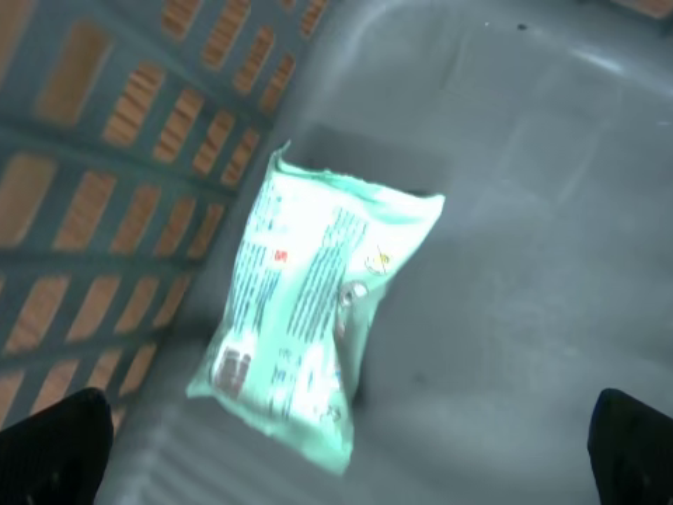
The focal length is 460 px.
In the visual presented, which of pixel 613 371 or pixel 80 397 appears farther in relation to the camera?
pixel 613 371

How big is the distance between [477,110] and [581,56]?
4.8 cm

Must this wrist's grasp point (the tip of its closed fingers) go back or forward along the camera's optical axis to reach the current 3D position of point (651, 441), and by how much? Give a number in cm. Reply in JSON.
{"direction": "back", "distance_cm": 2.5}

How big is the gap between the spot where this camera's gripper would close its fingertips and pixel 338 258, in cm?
10.4

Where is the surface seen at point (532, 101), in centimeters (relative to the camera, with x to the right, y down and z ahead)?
(8.7, -6.7, 20.1)

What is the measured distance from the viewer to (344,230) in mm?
193

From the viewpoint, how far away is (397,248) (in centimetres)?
19.0

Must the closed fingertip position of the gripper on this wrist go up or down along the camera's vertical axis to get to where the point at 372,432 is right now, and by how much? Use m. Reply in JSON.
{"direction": "down", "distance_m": 0.052}

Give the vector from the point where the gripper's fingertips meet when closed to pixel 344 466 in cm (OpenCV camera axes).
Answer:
(0.3, 6.8, 12.0)

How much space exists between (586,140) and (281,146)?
13.9 centimetres

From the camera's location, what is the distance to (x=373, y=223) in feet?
0.624

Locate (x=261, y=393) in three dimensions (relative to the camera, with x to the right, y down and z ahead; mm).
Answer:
(-33, 63, 203)

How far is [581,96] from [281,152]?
13.7 centimetres

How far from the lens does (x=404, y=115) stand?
0.692ft

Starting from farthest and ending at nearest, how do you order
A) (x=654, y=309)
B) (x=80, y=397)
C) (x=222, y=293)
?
(x=222, y=293) → (x=654, y=309) → (x=80, y=397)

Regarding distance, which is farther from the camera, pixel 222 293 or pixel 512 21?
pixel 222 293

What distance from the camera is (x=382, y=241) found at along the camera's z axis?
19.0cm

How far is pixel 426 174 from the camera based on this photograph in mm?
210

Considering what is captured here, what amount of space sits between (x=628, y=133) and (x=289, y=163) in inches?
5.94

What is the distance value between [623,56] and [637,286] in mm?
97

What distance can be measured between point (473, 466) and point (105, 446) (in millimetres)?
167

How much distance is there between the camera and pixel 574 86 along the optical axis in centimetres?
19.7

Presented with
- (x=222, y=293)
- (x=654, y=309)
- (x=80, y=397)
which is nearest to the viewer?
(x=80, y=397)

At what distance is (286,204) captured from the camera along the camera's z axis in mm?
199

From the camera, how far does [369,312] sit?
0.681 feet

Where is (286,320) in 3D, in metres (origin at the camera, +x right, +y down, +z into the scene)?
(-0.022, 0.030, 0.201)

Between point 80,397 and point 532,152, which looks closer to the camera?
point 80,397
